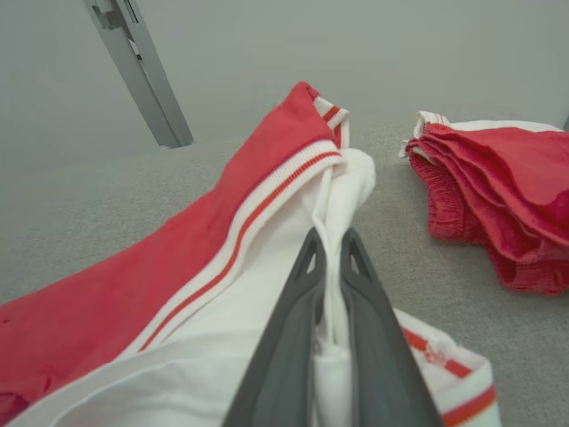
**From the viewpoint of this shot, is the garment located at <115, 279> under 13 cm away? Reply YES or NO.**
NO

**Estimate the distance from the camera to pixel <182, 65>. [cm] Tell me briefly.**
Estimated at 57.9 cm.

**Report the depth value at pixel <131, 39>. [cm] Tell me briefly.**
Around 55.2 cm.

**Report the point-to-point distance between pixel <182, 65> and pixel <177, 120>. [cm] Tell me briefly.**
approx 11.2 cm

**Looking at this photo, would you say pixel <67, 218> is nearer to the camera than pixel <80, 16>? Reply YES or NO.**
YES

